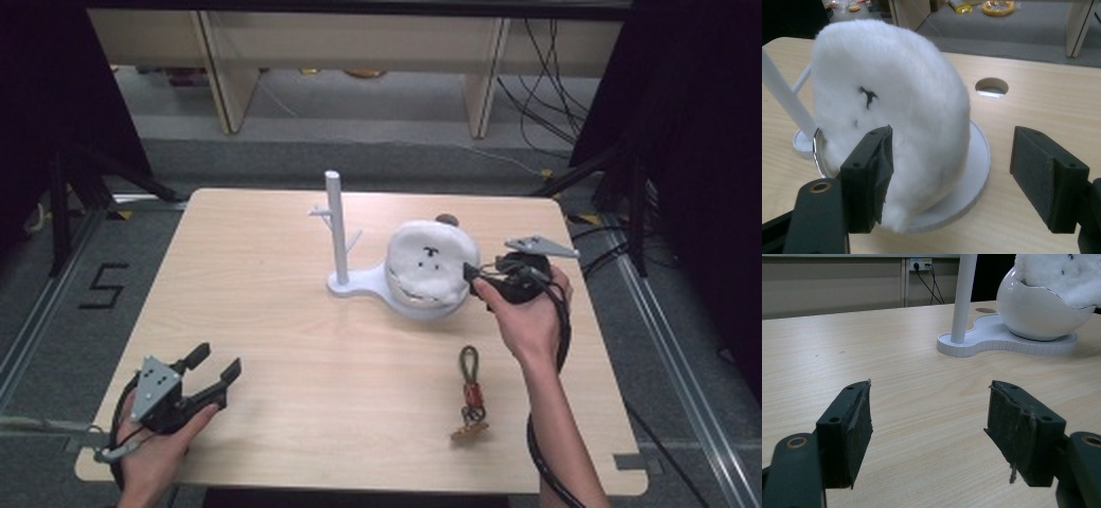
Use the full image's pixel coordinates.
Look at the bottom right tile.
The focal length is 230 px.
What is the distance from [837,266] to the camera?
4.521 ft

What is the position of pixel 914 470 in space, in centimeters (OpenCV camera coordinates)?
(-1.2, 6.2, 15.9)

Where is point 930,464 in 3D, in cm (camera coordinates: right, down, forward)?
(-0.1, 6.0, 16.5)

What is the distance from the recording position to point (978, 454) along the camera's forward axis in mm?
178

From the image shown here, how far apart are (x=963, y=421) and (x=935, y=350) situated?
154 mm

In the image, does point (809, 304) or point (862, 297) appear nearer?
point (809, 304)

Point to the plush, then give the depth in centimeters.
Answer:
(1074, 274), 33.0 centimeters

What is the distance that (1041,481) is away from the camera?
0.08 meters

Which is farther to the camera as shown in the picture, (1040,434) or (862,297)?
(862,297)

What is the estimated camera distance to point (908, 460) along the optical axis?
0.17 metres

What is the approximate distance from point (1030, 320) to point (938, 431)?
23.0cm

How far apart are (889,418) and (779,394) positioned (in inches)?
4.64

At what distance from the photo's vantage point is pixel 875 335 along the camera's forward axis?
37.1 cm

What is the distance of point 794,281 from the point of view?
1.30 metres

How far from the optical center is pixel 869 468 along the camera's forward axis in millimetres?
156

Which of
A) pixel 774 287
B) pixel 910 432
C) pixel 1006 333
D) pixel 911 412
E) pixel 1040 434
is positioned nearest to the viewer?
pixel 1040 434

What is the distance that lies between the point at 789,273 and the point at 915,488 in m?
1.55

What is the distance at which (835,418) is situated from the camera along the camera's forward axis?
70 mm
